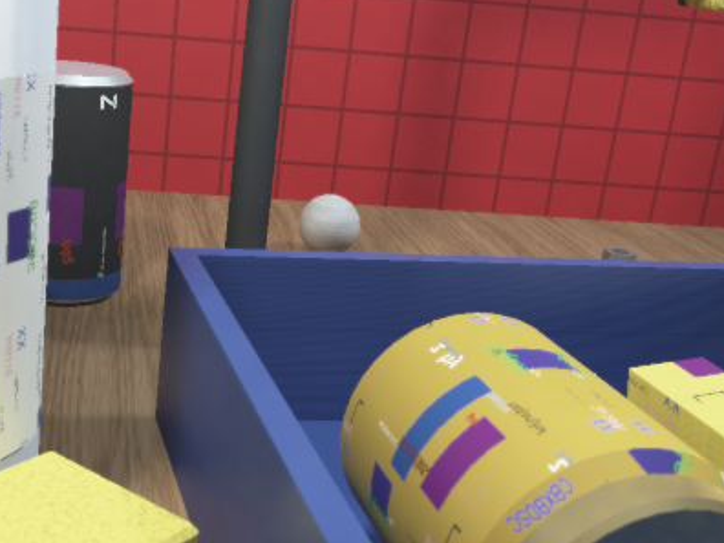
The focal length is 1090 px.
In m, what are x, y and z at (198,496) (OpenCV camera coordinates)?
(-0.055, 0.076, 0.363)

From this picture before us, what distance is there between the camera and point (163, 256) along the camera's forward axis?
26.38 inches

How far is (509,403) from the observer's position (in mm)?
302

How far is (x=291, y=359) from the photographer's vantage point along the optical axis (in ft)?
1.481

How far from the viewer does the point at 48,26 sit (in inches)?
11.63

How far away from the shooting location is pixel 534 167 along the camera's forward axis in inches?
35.16

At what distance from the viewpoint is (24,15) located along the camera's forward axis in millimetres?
282

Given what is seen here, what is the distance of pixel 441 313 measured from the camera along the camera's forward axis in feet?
1.532

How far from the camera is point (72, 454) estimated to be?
1.342 feet

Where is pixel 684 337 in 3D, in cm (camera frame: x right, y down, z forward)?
(14.2, 2.9, 51.0)

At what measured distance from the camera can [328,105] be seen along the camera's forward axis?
84.0 cm

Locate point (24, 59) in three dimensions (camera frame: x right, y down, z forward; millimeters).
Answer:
(-91, -57, 286)

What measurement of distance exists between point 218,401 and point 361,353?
132 mm
